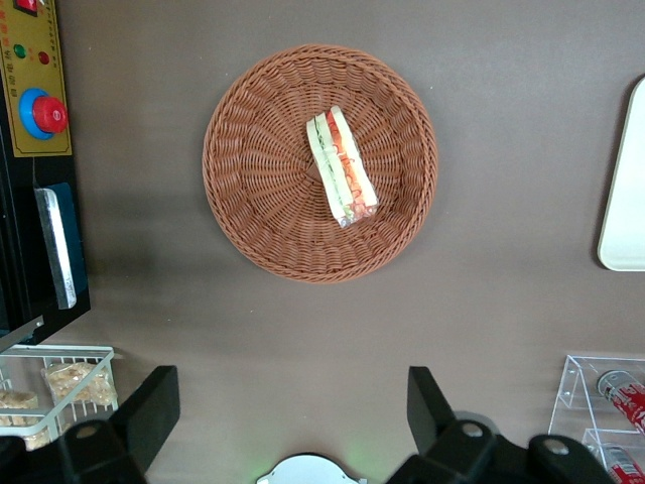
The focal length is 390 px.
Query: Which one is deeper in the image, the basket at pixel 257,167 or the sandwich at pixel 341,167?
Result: basket
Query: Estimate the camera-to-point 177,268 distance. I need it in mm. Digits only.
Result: 596
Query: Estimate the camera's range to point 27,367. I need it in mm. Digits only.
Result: 651
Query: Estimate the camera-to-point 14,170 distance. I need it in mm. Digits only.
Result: 434
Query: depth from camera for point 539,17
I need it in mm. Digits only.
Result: 476
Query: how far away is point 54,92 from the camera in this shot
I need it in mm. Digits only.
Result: 492
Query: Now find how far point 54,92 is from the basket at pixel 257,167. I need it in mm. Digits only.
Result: 268
